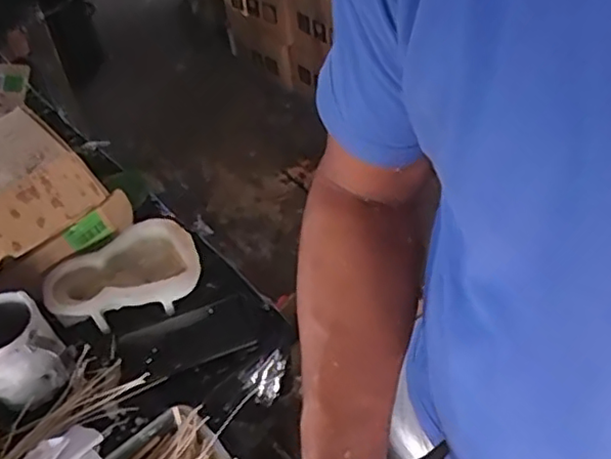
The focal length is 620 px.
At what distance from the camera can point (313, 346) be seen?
1.391 ft

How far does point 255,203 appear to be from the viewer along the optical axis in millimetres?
1871

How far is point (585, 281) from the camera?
240 millimetres

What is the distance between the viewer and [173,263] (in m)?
0.77

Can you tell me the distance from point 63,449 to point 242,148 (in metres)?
1.58

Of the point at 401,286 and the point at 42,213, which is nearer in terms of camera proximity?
the point at 401,286

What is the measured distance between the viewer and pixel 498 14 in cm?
23.0

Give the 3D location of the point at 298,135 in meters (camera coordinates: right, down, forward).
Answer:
(-0.025, -0.324, 2.153)

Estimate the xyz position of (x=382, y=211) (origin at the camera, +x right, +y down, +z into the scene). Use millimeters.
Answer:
(56, -13, 452)

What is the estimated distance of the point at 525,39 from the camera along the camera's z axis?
225 mm

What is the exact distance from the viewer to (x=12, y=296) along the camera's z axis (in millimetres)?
665

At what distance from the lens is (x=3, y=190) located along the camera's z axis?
69.7 cm

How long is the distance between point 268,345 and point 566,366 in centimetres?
47.6

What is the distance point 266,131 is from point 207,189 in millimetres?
354

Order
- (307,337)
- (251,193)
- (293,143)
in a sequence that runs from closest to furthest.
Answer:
1. (307,337)
2. (251,193)
3. (293,143)

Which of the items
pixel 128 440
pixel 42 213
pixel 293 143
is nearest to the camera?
pixel 128 440

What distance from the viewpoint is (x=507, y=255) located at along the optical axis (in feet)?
0.89

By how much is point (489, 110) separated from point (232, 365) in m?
0.52

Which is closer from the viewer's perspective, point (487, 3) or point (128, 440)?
point (487, 3)

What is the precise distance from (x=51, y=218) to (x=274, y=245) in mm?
1098

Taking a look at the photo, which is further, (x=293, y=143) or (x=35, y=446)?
(x=293, y=143)

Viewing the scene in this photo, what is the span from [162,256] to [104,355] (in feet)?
0.45

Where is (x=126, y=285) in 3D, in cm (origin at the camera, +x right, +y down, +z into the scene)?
(-21.2, 6.6, 73.7)
